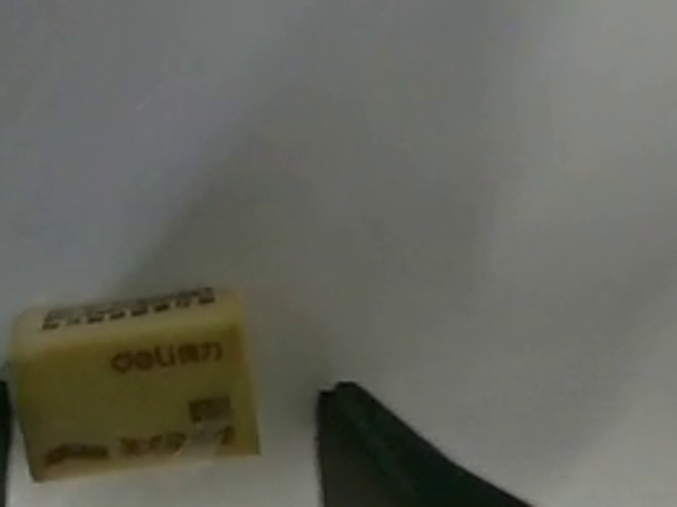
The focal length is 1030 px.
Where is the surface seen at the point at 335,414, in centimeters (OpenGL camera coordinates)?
(-0.1, -2.1, -13.3)

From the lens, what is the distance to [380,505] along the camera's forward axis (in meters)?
0.105

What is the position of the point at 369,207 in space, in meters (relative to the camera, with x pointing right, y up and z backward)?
(0.004, 0.006, -0.144)

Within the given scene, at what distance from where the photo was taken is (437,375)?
154 millimetres

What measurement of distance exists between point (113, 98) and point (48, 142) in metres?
0.011

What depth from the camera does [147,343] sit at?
13.4 centimetres

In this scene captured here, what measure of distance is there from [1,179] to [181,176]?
0.024m

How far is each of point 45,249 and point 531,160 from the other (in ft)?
0.222

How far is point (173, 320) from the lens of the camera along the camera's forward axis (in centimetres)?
13.5

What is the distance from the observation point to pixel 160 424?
0.450 feet

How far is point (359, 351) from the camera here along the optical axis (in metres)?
0.151

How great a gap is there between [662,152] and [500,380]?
0.039 m

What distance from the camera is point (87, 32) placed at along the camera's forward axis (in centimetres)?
13.0

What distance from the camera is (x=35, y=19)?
0.421 ft

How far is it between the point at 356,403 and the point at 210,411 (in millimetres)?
20

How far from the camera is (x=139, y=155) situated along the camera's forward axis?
0.446 ft

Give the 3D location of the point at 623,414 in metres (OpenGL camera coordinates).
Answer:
(0.042, -0.024, -0.161)

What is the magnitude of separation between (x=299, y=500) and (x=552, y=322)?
4.6 cm
